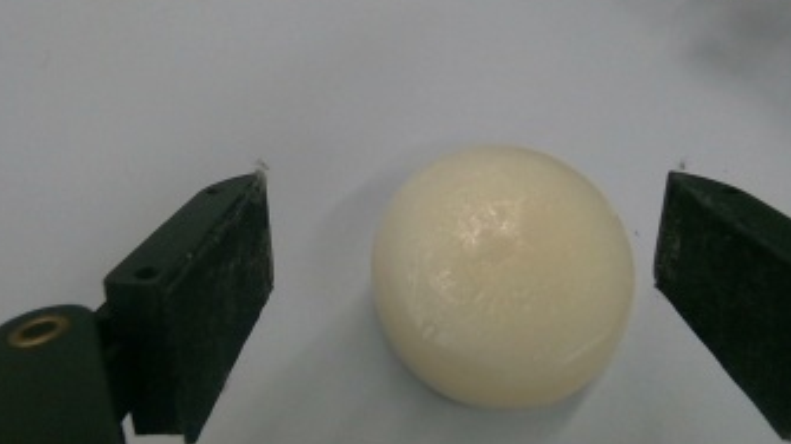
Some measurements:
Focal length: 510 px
Operator: distance from camera to the round cream soap bar? Roughly is fine.
Robot: about 5 inches
Operator: check: width of the round cream soap bar < 5 inches?
Robot: yes
